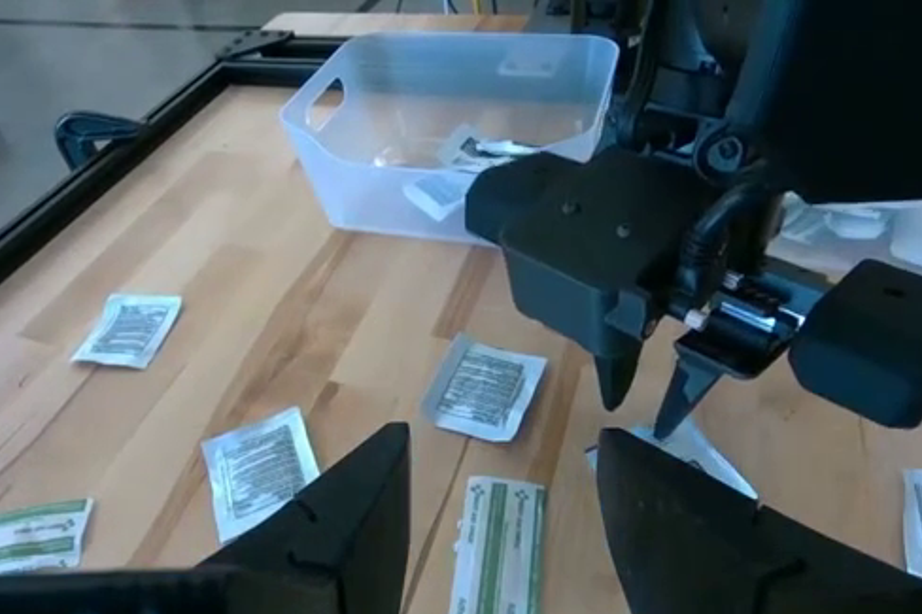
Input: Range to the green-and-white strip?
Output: 25.4 cm
